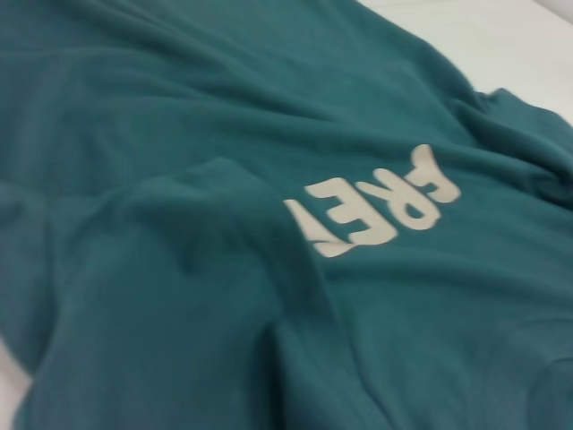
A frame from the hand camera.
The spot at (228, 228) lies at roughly 23.0 centimetres from the camera.
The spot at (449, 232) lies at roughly 32.5 centimetres from the camera.
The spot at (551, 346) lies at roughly 28.4 centimetres from the camera.
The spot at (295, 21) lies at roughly 47.2 centimetres from the camera.
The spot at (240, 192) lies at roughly 23.6 centimetres from the camera.
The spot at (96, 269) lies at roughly 20.5 centimetres from the camera.
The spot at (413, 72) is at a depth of 46.1 centimetres.
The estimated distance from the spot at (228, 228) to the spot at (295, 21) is 30.0 centimetres.
